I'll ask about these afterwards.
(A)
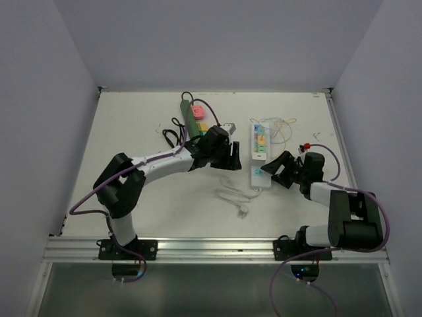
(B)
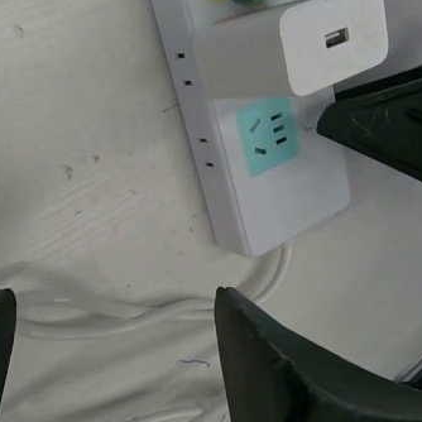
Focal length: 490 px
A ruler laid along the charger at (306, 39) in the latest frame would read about 75 mm.
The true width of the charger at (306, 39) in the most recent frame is 33 mm.
